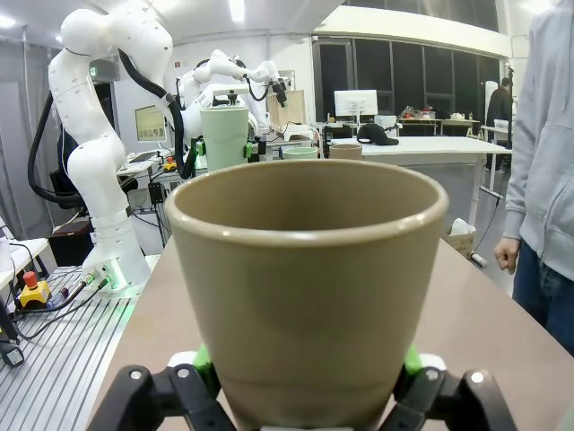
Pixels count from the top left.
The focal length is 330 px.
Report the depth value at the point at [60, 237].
202.5cm

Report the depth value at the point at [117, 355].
41.5cm

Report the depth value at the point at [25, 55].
248.8cm

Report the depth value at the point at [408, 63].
440.2cm

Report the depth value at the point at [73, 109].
64.0cm

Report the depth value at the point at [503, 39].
416.2cm

